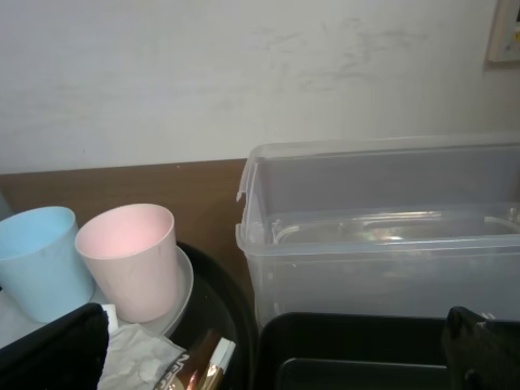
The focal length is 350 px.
Should someone who says the blue cup @ (x=39, y=256) appears left of the gripper in the wrist camera view be corrected? no
Relative to the gripper, which way, right or left in the camera view, is the blue cup @ (x=39, y=256)'s sideways misalignment? left
